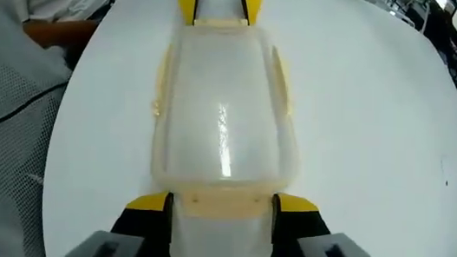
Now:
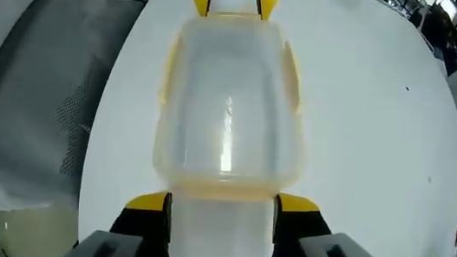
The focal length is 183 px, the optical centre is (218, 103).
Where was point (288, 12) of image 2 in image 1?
[324, 107]
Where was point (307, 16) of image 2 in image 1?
[354, 105]
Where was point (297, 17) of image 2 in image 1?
[340, 119]
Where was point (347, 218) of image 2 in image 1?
out of view
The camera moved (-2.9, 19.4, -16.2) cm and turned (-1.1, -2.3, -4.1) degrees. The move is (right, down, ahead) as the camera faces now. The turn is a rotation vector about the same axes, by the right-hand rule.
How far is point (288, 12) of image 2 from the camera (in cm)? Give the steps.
Same point in image 1: (324, 107)
Lens distortion: too large to triangulate
Estimated depth: about 32.1 cm
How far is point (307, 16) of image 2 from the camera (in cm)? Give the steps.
Same point in image 1: (354, 105)
Lens distortion: too large to triangulate
Estimated depth: about 32.0 cm
